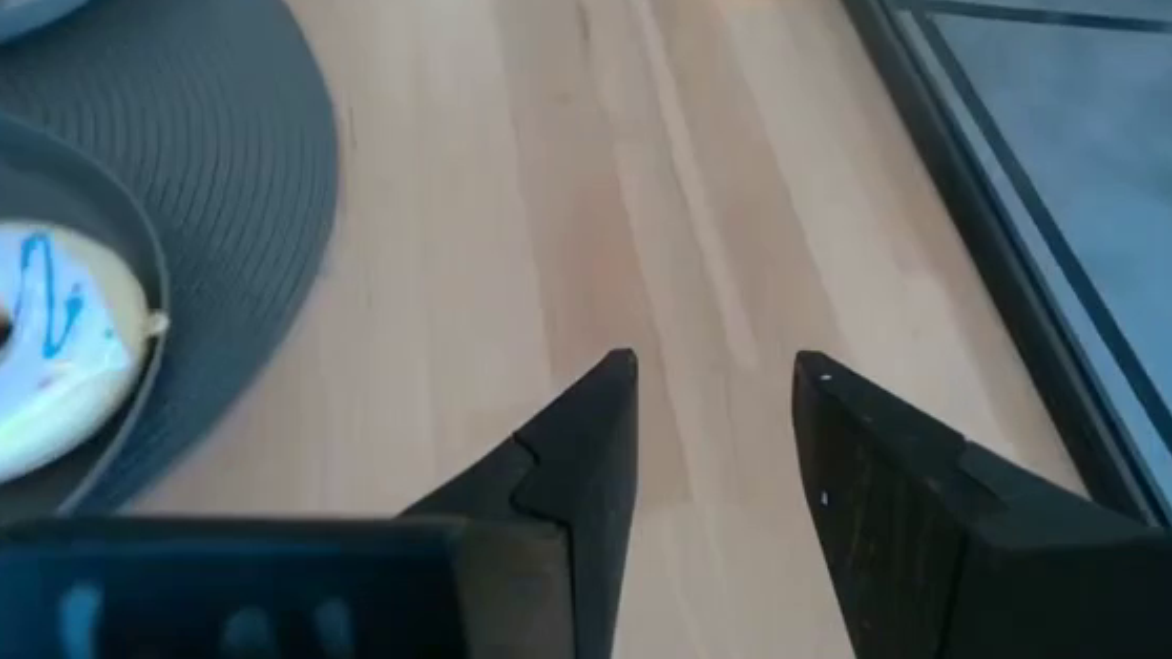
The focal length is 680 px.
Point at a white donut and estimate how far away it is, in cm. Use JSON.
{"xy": [57, 292], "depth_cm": 20.1}
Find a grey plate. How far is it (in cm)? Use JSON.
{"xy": [38, 181], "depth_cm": 24.2}
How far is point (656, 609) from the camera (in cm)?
24.0
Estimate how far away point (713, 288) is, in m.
0.316
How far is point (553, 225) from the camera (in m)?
0.311
